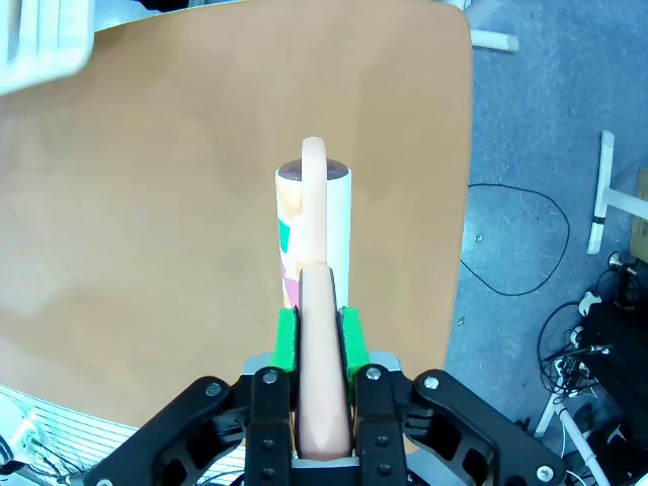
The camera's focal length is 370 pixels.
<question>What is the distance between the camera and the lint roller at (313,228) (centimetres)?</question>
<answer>19.8 centimetres.</answer>
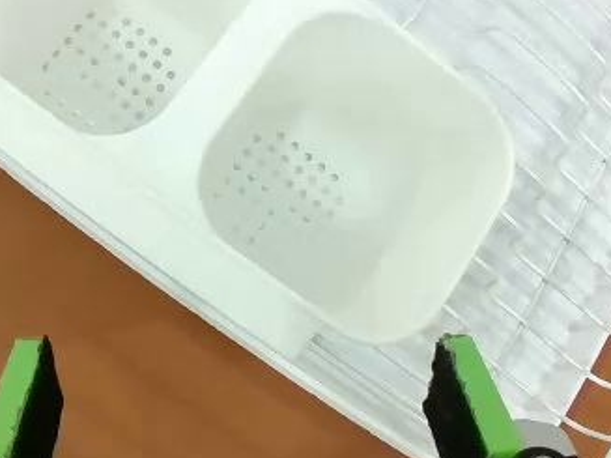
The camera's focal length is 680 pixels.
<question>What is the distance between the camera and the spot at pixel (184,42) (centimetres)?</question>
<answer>30.2 centimetres.</answer>
